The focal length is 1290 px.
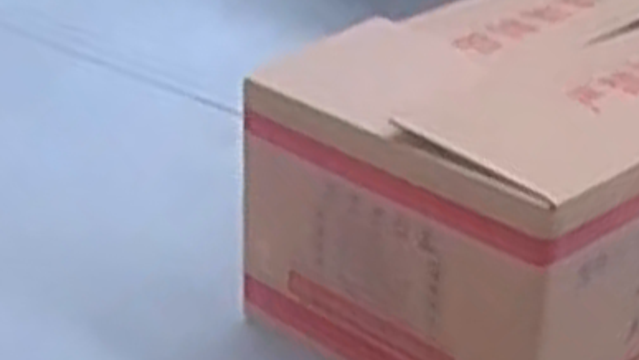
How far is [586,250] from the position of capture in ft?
4.13

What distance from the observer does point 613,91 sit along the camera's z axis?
1.41 meters

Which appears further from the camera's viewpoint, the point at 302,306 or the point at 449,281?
the point at 302,306

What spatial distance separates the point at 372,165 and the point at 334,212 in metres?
0.08

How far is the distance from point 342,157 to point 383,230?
3.58 inches

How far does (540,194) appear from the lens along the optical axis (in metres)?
1.21

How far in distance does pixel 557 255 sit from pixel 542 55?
0.36 meters

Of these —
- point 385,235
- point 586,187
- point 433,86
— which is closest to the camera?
point 586,187

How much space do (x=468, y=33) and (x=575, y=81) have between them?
0.575 feet

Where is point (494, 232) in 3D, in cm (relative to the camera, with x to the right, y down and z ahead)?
(17.1, 5.1, 126.0)

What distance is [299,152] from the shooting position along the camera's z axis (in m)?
1.41

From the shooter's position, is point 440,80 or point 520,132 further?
point 440,80

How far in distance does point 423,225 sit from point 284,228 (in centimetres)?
21.1

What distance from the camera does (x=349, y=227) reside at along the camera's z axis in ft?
4.49

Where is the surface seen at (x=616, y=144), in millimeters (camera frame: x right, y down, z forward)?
(295, -35, 1288)

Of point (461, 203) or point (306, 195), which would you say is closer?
point (461, 203)

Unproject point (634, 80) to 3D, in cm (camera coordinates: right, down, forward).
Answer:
(35.2, -11.1, 144.8)

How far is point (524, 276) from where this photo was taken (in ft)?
4.11

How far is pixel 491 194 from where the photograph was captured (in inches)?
49.12

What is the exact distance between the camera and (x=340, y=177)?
4.407 feet

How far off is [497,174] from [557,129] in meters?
0.10

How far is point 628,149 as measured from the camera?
127.7 cm

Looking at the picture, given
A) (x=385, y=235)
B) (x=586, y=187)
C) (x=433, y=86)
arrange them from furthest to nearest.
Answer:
(x=433, y=86)
(x=385, y=235)
(x=586, y=187)
